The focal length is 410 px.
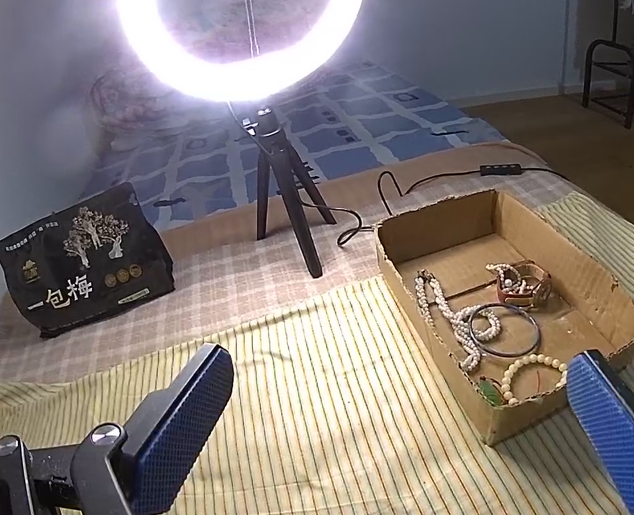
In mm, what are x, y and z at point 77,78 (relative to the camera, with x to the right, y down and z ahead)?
(-738, -500, 974)

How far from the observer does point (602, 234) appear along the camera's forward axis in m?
0.427

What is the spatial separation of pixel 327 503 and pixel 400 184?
1.598 feet

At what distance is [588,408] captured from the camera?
0.082 m

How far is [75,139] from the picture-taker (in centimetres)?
97.8

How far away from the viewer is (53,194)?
82.8 cm

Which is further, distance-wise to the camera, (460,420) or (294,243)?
(294,243)

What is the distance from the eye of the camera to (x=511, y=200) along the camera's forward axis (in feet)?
1.421

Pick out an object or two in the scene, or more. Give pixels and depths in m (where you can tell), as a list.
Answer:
- cream bead bracelet (533,363)
- black printed bag (83,261): 0.471 m
- brown wrapped bracelet (527,284)
- striped cloth (328,446): 0.314 m
- small tripod (292,198): 0.481 m
- pearl necklace (447,310)

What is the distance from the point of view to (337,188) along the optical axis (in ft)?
2.138

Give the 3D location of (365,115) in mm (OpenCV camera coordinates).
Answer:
(114, -355, 972)

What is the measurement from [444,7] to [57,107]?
158.7 cm

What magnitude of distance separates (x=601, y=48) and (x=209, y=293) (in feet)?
7.193

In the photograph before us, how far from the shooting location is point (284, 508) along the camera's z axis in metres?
0.276

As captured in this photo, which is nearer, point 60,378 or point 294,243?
point 60,378

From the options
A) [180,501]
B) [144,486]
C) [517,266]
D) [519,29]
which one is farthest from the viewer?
[519,29]

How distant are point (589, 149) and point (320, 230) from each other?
1.332 m

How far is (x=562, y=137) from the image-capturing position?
4.659 ft
